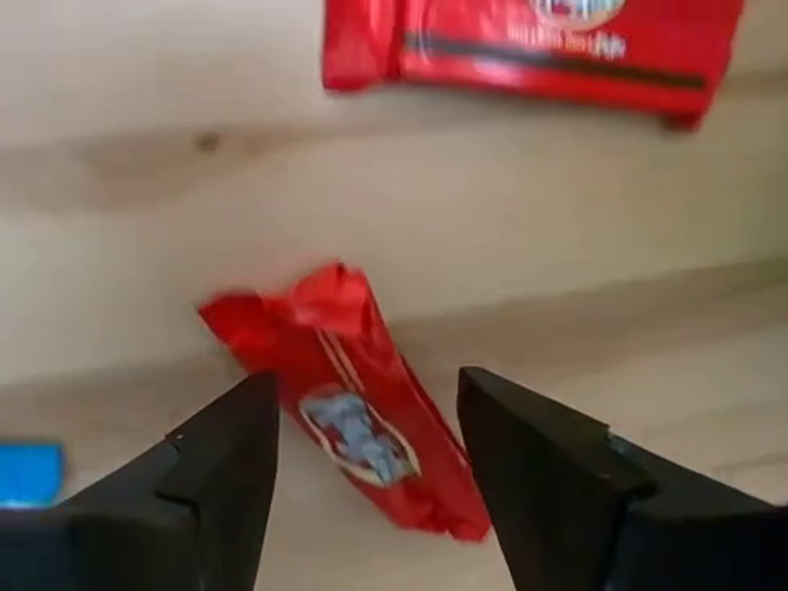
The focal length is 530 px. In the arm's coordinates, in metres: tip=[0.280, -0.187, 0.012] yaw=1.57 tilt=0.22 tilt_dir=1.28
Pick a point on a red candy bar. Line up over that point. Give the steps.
Red candy bar: at (355, 429)
Where the gripper would land: (353, 368)
Error right in the image ≈ 0.000 m
Error up in the image ≈ -0.016 m
Image right, in the arm's axes = (cos(yaw), sin(yaw)) = (cos(1.57), sin(1.57)) = (0.001, 1.000)
Image up, in the arm's axes = (-sin(yaw), cos(yaw)) = (-1.000, 0.001)
Move = error right · image right + error up · image up = 0.000 · (0.001, 1.000) + (-0.016) · (-1.000, 0.001) = (0.016, 0.000) m
Target = tip + move = (0.280, -0.187) + (0.016, 0.000) = (0.296, -0.187) m
Length of the move = √(0.016² + 0.000²) = 0.016 m
Already lined up (within 0.02 m)? 0.016 < 0.02, so yes
